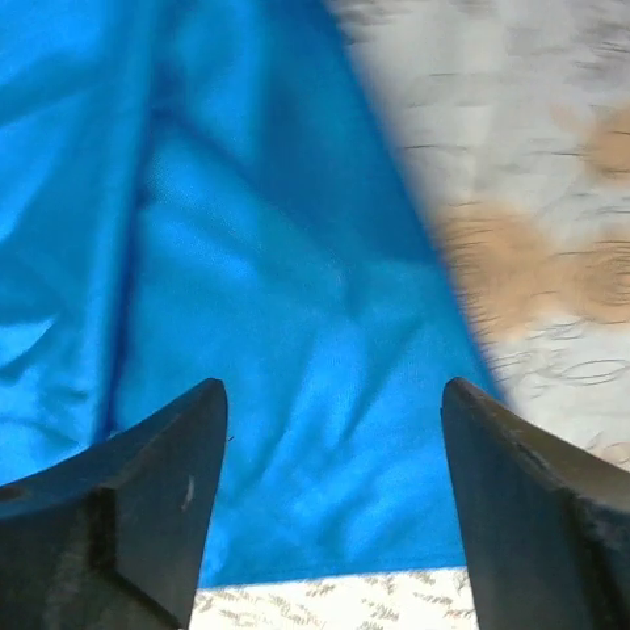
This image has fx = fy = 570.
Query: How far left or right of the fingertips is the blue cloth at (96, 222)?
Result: left: 8 centimetres
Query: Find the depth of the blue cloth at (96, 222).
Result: 20 centimetres
